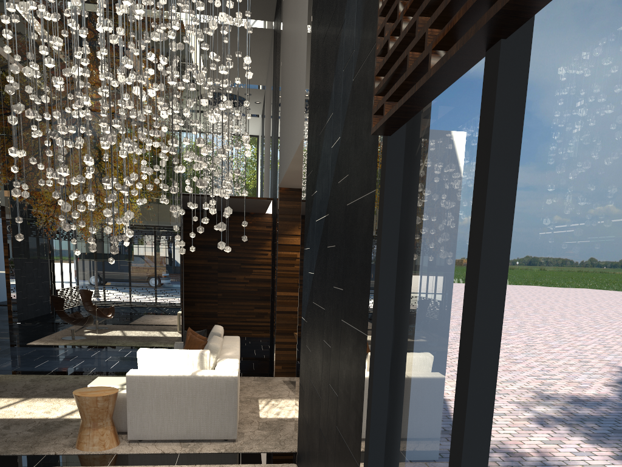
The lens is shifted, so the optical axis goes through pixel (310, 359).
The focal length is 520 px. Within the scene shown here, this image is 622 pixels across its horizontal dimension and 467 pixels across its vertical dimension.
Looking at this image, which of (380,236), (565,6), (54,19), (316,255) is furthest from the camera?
(316,255)

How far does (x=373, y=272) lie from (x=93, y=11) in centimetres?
759

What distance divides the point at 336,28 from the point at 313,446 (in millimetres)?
2523

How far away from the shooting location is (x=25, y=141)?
292 inches

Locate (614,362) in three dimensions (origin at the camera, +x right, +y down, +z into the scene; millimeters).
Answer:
(403, 3, 695)

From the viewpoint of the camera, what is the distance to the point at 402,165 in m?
1.63

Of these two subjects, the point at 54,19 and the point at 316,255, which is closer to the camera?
the point at 54,19

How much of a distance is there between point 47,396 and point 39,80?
4.44 metres

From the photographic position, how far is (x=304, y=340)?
4.17m

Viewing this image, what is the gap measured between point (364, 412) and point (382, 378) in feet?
1.29

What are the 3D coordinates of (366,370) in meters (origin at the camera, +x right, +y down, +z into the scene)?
(0.22, 0.04, 2.09)

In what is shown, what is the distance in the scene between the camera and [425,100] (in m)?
1.25

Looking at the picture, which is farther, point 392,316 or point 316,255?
point 316,255

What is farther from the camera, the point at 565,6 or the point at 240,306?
the point at 240,306

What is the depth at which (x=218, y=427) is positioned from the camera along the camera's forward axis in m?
5.04

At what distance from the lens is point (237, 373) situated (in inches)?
199

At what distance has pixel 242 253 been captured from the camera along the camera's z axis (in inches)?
465

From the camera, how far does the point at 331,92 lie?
3.03 m

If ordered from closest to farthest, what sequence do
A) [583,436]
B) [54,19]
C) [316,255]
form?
[583,436] → [54,19] → [316,255]

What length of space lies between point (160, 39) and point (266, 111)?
6.08m

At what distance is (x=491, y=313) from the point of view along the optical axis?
0.99 m

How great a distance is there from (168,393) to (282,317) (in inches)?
128

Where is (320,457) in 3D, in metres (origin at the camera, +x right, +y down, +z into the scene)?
(0.06, 0.61, 3.26)
